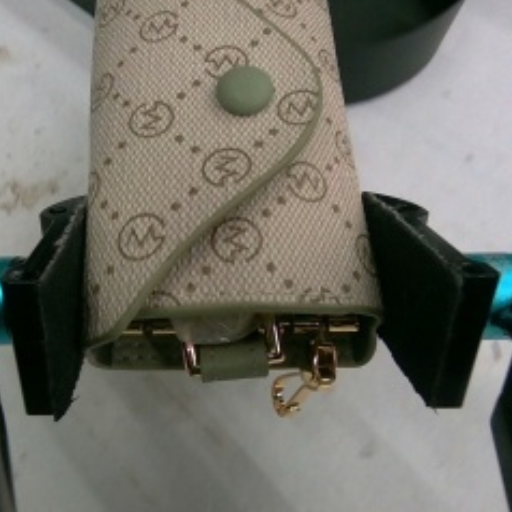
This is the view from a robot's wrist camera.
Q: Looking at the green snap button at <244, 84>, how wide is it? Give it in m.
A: 0.011 meters
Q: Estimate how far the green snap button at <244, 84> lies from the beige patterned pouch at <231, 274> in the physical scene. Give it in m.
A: 0.038 meters
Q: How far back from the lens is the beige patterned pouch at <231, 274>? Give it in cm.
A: 8.4 centimeters
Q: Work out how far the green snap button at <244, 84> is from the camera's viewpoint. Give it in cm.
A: 9.2 centimeters
